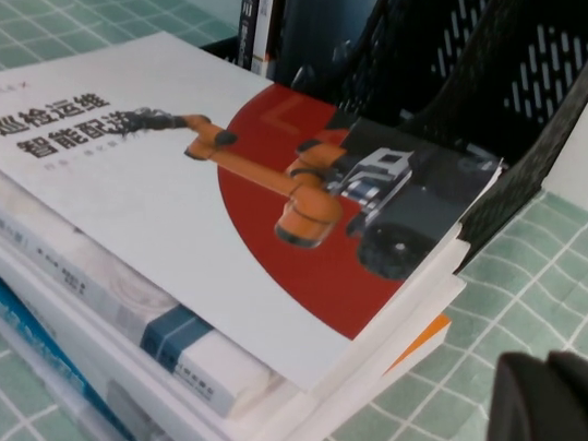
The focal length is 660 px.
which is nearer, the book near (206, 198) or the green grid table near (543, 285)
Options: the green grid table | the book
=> the book
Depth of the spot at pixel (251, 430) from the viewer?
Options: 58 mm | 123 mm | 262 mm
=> 262 mm
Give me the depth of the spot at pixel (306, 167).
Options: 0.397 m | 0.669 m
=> 0.397 m
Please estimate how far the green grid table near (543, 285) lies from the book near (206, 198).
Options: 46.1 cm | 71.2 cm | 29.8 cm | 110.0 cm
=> 29.8 cm
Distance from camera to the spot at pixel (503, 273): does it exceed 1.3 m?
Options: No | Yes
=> No
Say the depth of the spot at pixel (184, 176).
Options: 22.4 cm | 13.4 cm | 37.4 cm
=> 37.4 cm
